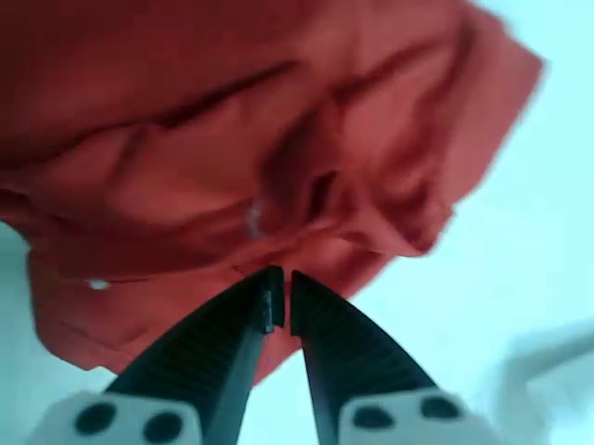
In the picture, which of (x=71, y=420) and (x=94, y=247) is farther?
(x=94, y=247)

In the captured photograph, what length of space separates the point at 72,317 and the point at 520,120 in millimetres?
192

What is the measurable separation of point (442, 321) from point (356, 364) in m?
0.12

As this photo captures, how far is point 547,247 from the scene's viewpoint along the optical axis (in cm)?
18.1

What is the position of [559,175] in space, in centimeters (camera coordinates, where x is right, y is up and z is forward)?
(10.2, 1.9, 16.9)

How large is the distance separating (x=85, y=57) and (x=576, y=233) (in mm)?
202

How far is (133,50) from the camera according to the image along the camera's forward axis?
14.1 cm

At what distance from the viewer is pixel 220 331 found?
0.10m

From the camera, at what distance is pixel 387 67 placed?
0.454ft

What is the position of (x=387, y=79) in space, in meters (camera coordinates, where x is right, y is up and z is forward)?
(0.027, 0.047, 0.138)

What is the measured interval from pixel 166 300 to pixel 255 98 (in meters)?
0.09

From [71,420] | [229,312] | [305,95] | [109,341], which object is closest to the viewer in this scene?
[71,420]

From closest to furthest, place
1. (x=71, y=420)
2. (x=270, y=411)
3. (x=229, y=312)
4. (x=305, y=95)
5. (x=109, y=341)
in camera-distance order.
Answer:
(x=71, y=420) < (x=229, y=312) < (x=305, y=95) < (x=109, y=341) < (x=270, y=411)

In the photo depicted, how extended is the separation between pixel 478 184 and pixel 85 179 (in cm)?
14.0

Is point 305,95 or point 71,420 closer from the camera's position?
point 71,420

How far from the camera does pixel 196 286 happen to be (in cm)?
16.3

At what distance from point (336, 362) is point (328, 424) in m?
0.01

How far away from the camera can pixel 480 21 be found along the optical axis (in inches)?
5.26

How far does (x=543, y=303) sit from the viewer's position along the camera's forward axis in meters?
0.19

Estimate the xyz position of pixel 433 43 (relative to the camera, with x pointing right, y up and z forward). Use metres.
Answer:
(0.041, 0.058, 0.136)

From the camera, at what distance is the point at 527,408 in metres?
0.22

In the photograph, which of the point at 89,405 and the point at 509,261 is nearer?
the point at 89,405

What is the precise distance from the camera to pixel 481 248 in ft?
0.59
